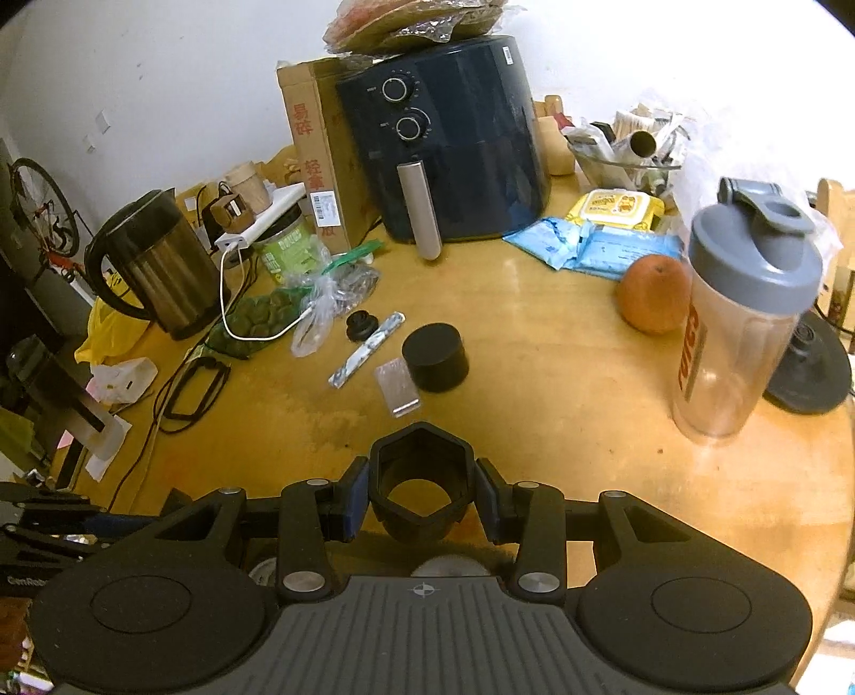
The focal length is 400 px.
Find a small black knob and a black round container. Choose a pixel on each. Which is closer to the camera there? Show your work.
Small black knob: at (361, 324), depth ≈ 47.2 cm
Black round container: at (435, 357), depth ≈ 36.3 cm
Compare the depths: 36.3 < 47.2
Closer to the camera: black round container
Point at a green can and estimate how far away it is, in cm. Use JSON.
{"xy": [285, 248], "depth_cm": 57.4}
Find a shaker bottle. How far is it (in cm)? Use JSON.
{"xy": [748, 310], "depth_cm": 16.4}
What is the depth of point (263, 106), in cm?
85.0
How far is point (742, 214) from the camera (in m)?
0.156
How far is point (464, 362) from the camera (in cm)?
38.1
